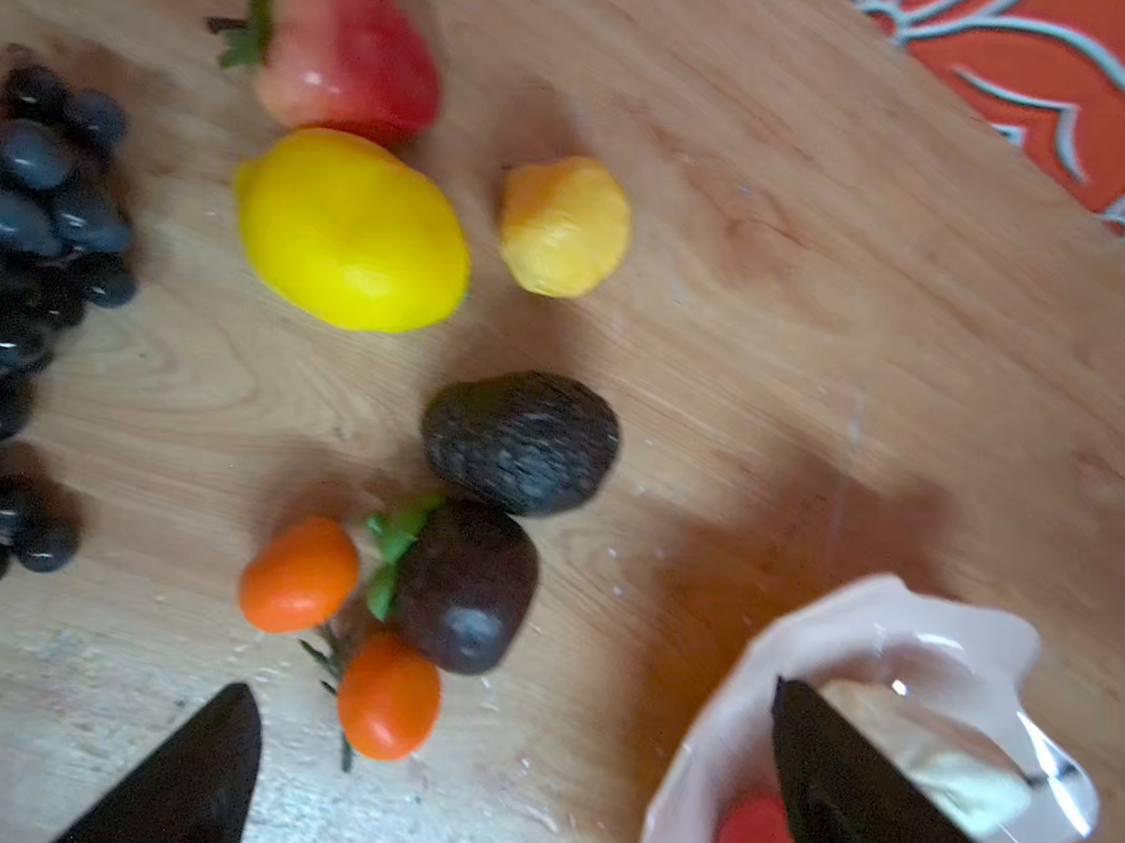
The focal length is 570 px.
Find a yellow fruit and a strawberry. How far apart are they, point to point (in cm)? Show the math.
Yellow fruit: at (350, 229), depth ≈ 19.1 cm
Strawberry: at (334, 50), depth ≈ 20.1 cm
Difference across the image ≈ 6.2 cm
Depth difference = 20.1 - 19.1 = 1.0 cm
Straight-line distance = sqrt(difference across the image^2 + depth difference^2) = sqrt(6.2^2 + 1.0^2) = 6.3 cm
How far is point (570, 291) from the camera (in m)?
0.249
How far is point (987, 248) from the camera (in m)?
0.362
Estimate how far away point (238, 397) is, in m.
0.233
